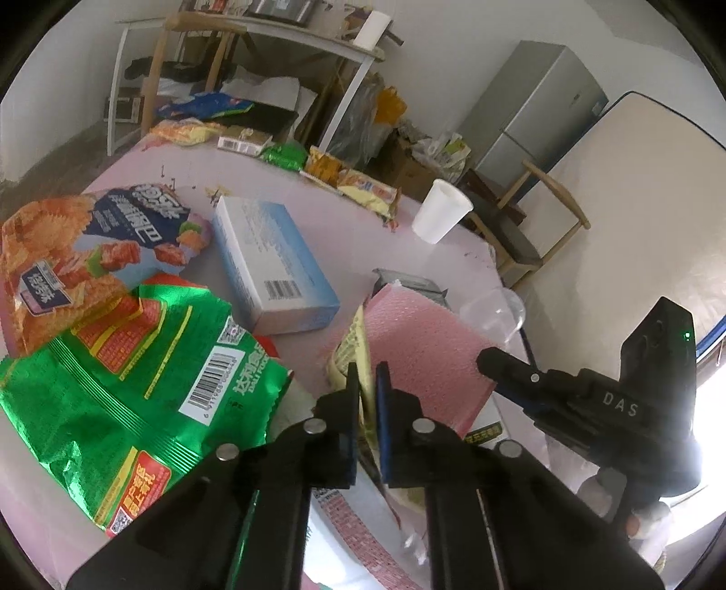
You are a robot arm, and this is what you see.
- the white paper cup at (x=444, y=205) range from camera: 35.8 centimeters.
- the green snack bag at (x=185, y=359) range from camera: 12.5 centimeters.
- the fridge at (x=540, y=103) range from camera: 111.4 centimeters.
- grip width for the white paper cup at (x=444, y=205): 5.8 centimeters.
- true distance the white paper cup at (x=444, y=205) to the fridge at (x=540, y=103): 166.6 centimeters.
